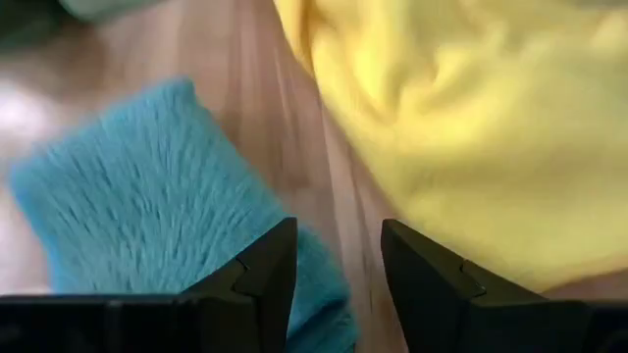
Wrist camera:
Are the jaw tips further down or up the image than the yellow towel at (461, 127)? down
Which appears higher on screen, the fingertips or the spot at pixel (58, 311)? the fingertips
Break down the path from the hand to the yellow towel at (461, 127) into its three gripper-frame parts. right: 4.9 centimeters / up: 3.1 centimeters / forward: 3.3 centimeters
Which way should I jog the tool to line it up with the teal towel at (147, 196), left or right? left
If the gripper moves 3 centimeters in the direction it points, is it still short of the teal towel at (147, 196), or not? no
